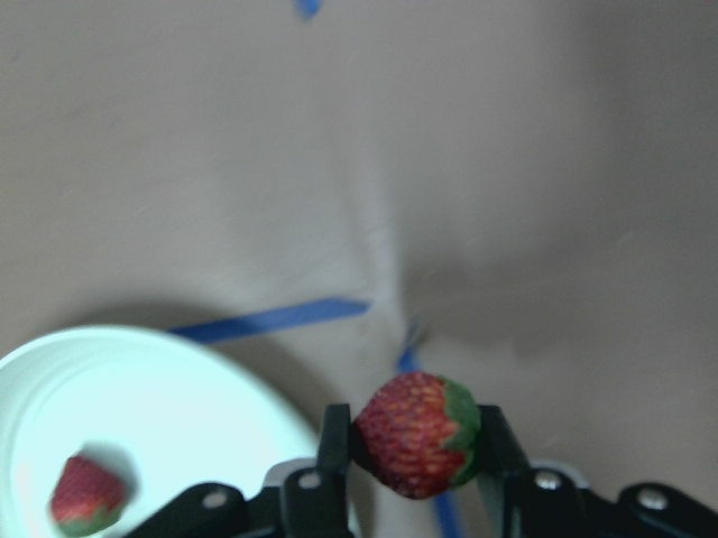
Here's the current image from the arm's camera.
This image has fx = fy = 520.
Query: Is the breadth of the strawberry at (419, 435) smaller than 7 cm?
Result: yep
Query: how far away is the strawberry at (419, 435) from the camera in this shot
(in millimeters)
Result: Looks like 132 mm.
